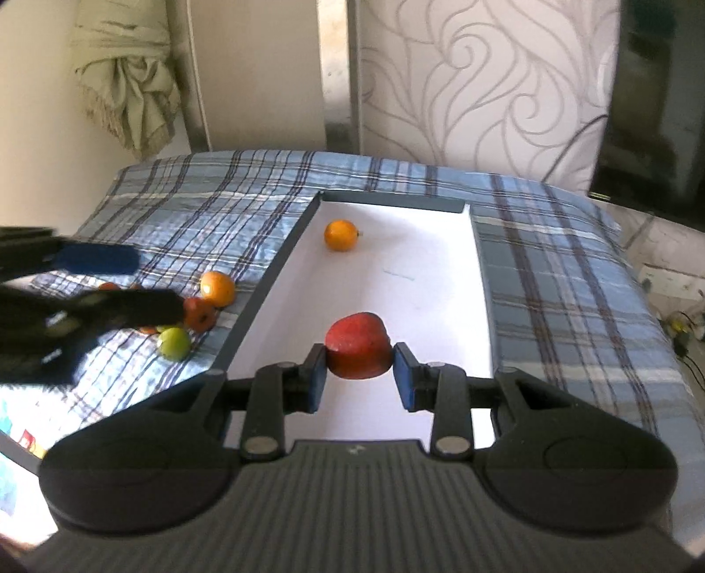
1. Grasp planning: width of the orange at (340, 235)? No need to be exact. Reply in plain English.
A gripper closing on the orange at (340, 235) needs an opening of about 4cm.
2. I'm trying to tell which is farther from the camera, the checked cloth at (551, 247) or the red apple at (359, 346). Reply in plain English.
Comparing the red apple at (359, 346) and the checked cloth at (551, 247), the more distant object is the checked cloth.
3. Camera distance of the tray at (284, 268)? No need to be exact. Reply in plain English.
From the lens, the tray at (284, 268) is about 29cm away.
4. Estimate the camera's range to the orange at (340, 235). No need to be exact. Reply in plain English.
The distance between the lens and the orange at (340, 235) is 33cm.
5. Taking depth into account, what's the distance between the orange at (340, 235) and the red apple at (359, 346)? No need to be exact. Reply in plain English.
Measured in 3D, the distance from the orange at (340, 235) to the red apple at (359, 346) is 21cm.
